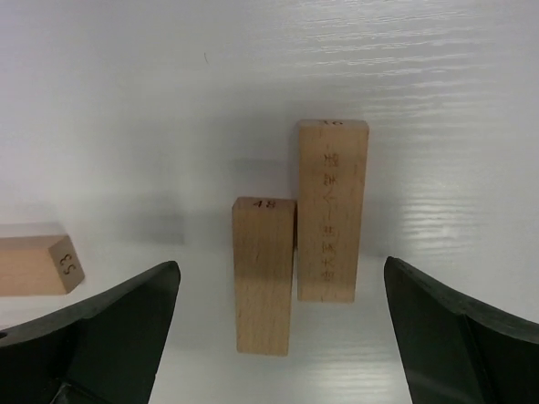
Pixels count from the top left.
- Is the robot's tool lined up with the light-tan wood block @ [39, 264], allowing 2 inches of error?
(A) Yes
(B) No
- B
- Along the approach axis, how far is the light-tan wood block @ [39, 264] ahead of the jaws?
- 0.6 centimetres.
